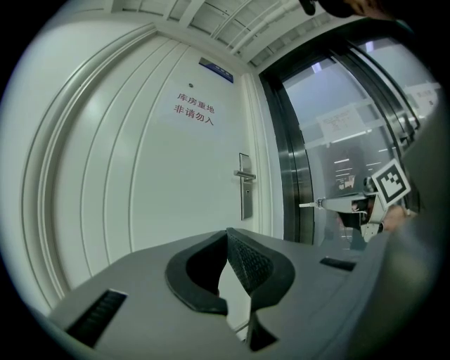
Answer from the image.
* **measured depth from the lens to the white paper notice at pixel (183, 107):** 385 mm
